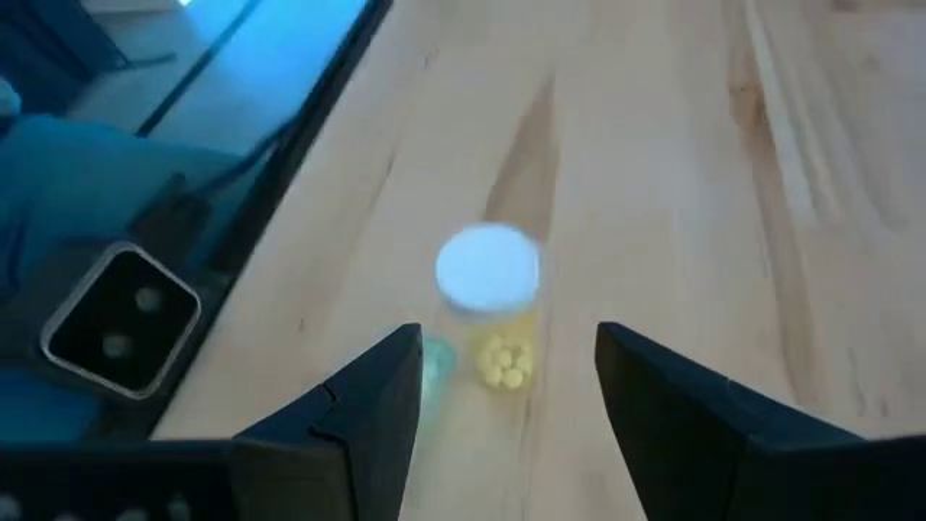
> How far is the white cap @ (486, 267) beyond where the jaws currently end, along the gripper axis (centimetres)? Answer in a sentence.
Along the tool axis, the white cap @ (486, 267) sits beyond the tool tip by 1.6 cm.
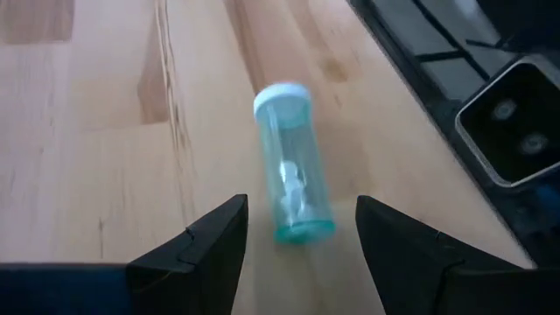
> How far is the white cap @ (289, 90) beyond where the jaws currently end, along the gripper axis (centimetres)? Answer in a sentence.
Along the tool axis, the white cap @ (289, 90) sits beyond the tool tip by 2.7 cm.
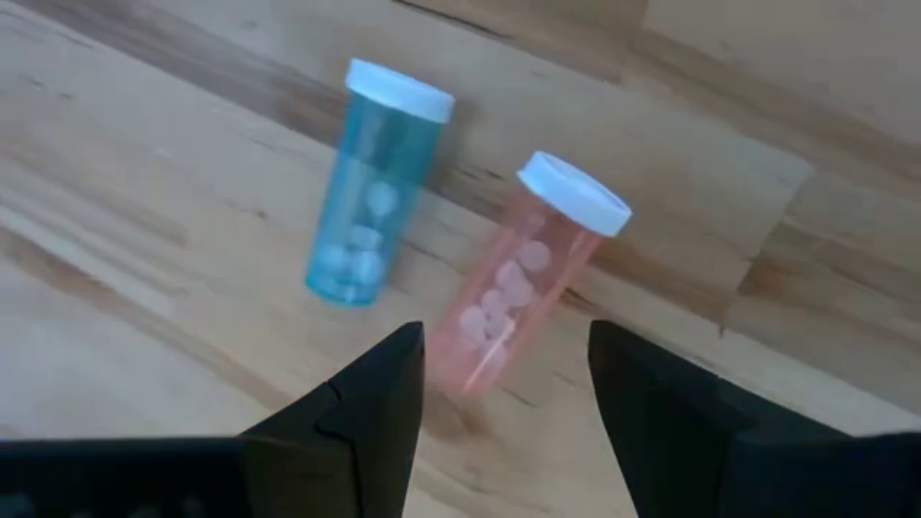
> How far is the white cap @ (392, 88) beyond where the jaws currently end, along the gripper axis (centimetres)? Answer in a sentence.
Along the tool axis, the white cap @ (392, 88) sits beyond the tool tip by 2.9 cm.
